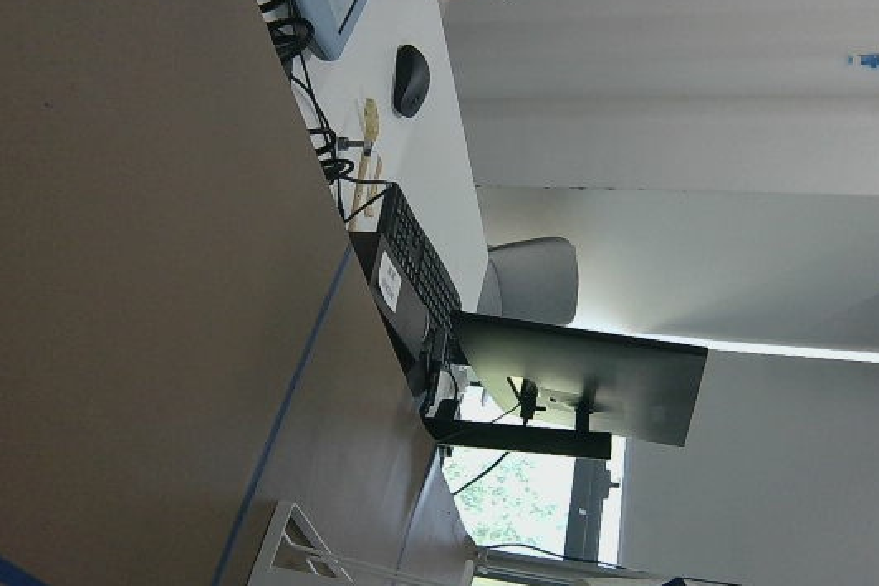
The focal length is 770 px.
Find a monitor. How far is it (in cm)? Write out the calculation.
Position in the image: (624, 386)
Edge pixels: (469, 363), (696, 397)
Apparent size = sqrt((696 - 469)^2 + (397 - 363)^2) = 230 px
True size: about 31.6 cm
Depth = focal length * true size / apparent size = 770 * 31.6 / 230 = 105.8 cm
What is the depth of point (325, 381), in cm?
71.3
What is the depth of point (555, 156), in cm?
238.0
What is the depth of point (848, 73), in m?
2.18
